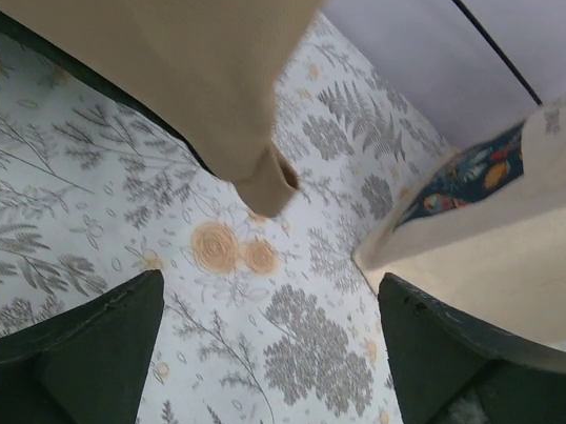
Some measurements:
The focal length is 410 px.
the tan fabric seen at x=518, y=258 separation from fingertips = 11.0 in
